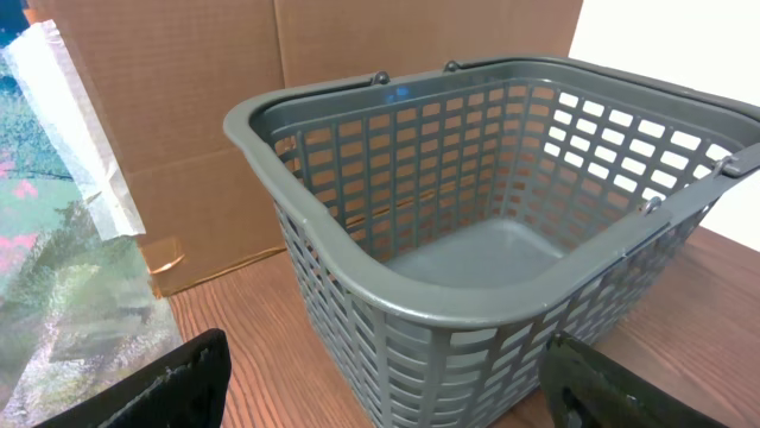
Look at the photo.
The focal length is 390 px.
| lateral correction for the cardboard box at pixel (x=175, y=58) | Left |
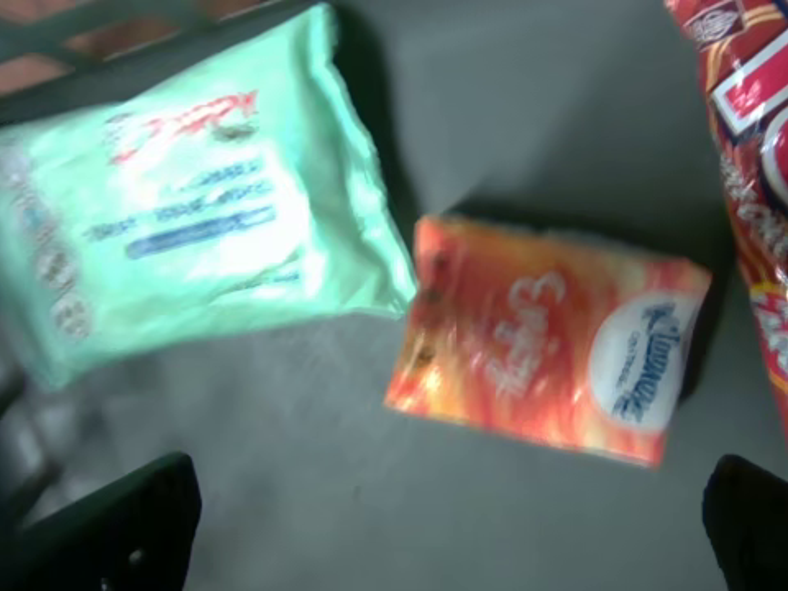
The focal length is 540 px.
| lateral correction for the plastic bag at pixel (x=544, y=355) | Right |
